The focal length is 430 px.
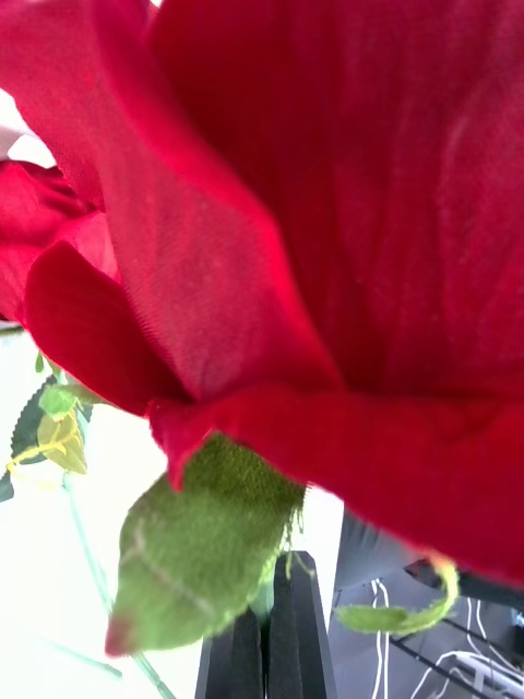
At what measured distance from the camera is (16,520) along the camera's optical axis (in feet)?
0.681

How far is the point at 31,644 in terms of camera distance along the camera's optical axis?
218 mm

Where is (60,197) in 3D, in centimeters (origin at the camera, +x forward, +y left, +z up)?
(15.1, 6.9, 5.5)

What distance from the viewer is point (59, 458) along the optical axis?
202 millimetres

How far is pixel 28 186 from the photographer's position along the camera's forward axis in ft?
0.468

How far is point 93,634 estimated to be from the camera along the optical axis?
0.240 meters

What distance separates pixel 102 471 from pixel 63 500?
2.4 centimetres

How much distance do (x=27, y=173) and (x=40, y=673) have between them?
24.5cm

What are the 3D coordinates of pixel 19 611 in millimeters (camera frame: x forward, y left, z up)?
(212, 119, -130)

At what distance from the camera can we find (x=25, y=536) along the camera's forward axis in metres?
0.211

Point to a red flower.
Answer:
(329, 218)

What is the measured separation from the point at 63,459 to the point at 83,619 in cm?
10.4

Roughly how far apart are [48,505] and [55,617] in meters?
0.063

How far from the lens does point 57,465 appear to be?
21.9cm

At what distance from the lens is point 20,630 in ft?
0.700
